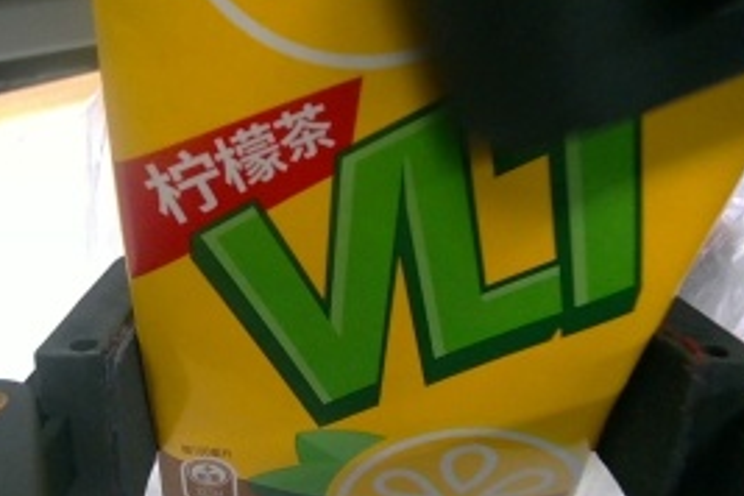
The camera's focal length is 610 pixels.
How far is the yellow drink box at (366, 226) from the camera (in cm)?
6.3
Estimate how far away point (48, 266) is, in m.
0.18
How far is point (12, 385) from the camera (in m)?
0.07
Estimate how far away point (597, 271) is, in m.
0.07
